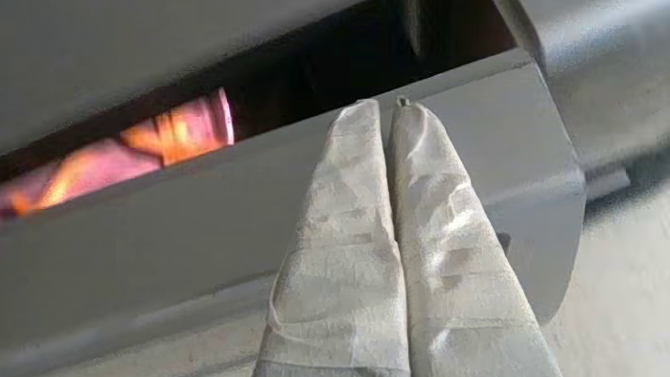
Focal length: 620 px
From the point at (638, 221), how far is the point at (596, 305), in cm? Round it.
approximately 6 centimeters

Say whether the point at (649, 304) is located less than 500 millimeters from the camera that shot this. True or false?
true

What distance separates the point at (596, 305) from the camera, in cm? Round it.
approximately 38 centimeters

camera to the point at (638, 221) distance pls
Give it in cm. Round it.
approximately 38 centimeters

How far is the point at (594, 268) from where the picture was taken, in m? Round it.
approximately 0.38 meters

